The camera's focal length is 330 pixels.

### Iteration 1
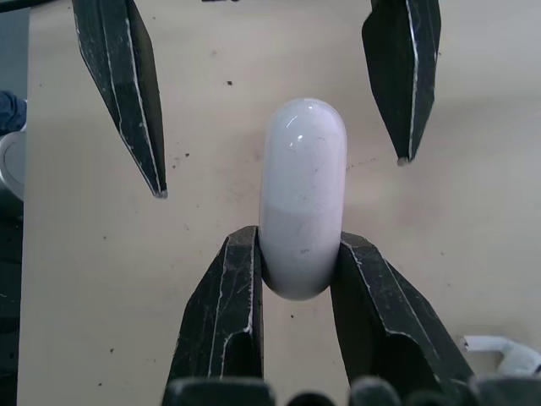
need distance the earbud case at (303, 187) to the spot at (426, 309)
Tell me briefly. roughly 3.6 centimeters
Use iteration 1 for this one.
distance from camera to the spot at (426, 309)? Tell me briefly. The depth is 6.4 centimeters.
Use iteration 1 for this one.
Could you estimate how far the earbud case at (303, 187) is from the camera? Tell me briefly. Roughly 7.5 centimeters.

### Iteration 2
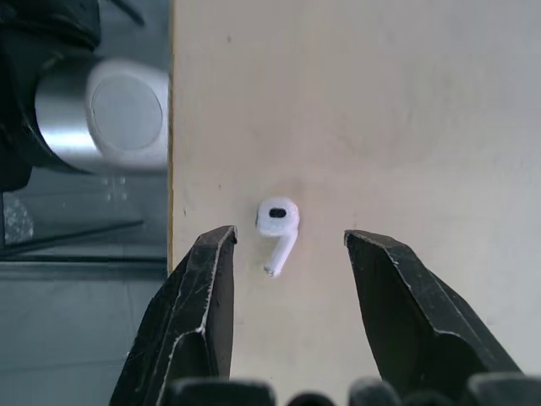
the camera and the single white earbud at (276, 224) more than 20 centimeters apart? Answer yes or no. No.
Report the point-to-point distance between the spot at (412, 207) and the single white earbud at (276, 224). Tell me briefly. My estimate is 5.8 centimeters.
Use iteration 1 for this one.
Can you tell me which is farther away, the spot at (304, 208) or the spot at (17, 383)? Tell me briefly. The spot at (17, 383) is more distant.
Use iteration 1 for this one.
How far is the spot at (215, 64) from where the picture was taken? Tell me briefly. It's 19.4 centimeters away.
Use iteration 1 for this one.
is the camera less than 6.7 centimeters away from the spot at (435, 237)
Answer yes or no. No.
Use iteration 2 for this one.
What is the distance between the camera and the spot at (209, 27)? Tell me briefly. 12.1 centimeters or so.
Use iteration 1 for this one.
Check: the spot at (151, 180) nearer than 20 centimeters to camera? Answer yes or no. Yes.
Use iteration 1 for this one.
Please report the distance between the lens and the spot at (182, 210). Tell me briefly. 16.5 centimeters or so.
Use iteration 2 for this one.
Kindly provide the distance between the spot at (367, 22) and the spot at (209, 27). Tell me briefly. I get 6.0 centimeters.
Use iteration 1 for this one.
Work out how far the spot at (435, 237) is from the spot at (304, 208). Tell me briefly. Straight line: 10.7 centimeters.
